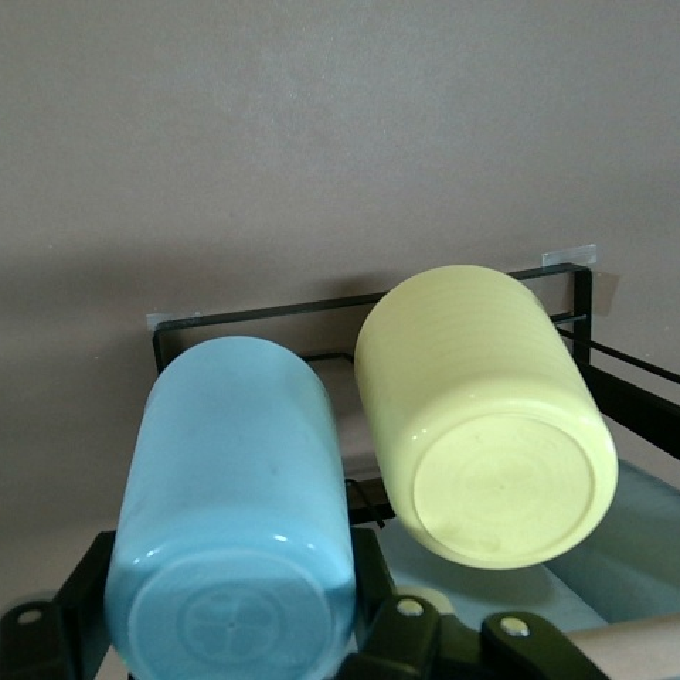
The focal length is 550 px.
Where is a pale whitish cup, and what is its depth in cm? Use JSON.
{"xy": [492, 438], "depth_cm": 13.4}
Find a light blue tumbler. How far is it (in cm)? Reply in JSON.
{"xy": [231, 580], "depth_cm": 11.5}
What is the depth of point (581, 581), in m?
0.196
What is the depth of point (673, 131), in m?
0.281
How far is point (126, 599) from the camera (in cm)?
11.7
